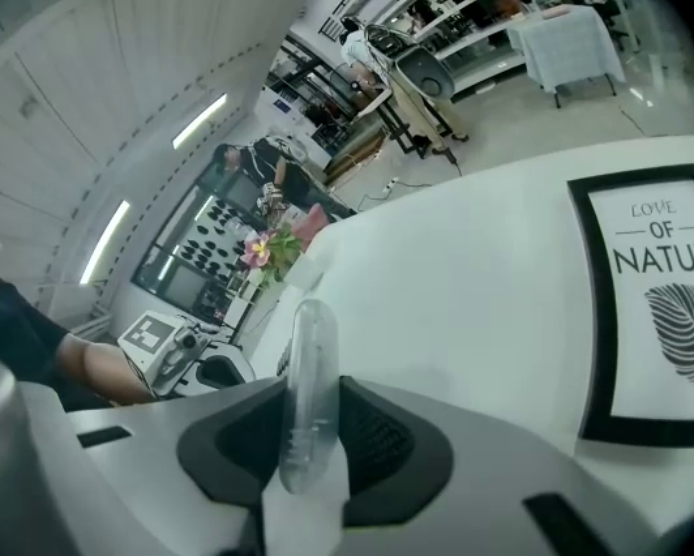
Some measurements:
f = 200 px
[INFO] camera range to the spot at column 307, row 146 (m): 4.23
[INFO] camera range to the spot at column 200, row 231 (m): 3.50
[INFO] camera range to the spot at column 382, row 238 (m): 0.32
[INFO] camera range to the spot at column 174, row 290 (m): 3.19
[INFO] camera range to the spot at column 261, row 367 (m): 0.40
